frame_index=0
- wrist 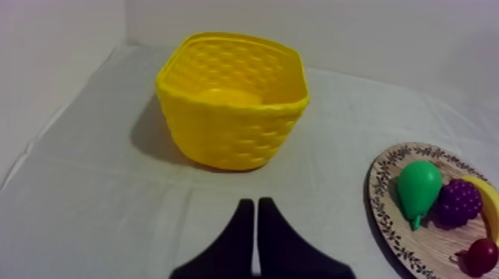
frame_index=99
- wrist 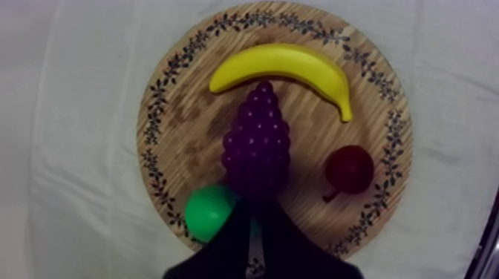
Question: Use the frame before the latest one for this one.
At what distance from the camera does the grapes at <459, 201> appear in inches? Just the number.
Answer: 12.6

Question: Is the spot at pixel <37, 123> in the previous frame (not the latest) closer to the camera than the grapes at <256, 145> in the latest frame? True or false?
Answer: false

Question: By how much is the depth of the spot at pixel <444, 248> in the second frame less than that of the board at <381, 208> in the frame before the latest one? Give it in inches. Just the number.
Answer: 2.8

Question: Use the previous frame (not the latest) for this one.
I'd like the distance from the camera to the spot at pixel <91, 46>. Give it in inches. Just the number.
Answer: 20.2

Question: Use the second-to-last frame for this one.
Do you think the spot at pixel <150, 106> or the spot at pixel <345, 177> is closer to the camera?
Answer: spot at pixel <345, 177>

